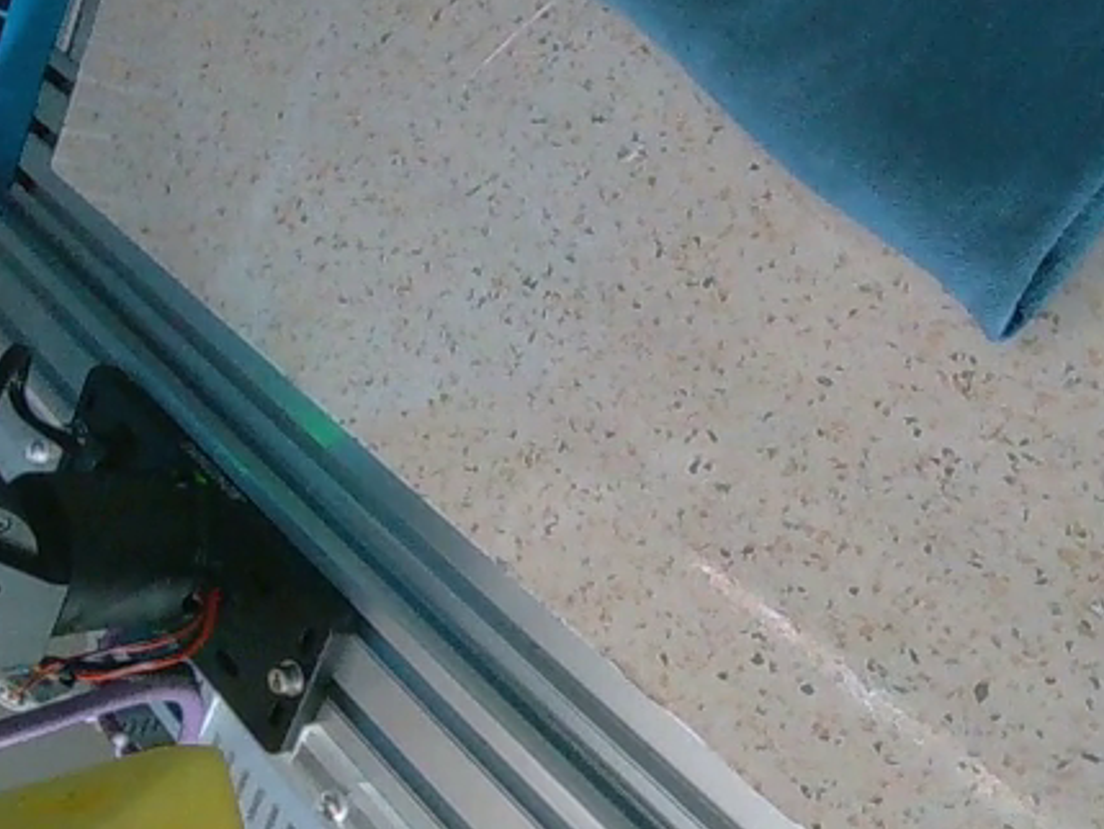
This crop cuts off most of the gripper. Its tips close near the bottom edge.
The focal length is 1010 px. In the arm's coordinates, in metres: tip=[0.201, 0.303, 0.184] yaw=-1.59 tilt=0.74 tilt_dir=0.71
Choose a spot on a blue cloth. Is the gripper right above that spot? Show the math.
Blue cloth: at (966, 6)
Spot straight below the gripper: (1072, 607)
Gap right in the picture ≈ -0.011 m
Gap up in the picture ≈ 0.136 m
Picture right, in the arm's axes = (cos(yaw), sin(yaw)) = (cos(-1.59), sin(-1.59)) = (-0.019, -1.000)
Picture up, in the arm's axes = (-sin(yaw), cos(yaw)) = (1.000, -0.019)
Move = gap right × picture right + gap up × picture up = -0.011 × (-0.019, -1.000) + 0.136 × (1.000, -0.019) = (0.136, 0.008) m
Goal = tip + move = (0.201, 0.303) + (0.136, 0.008) = (0.337, 0.311) m
Length of the move = √(0.136² + 0.008²) = 0.136 m
Lined up (within 0.02 m)? 0.136 ≥ 0.02, so no
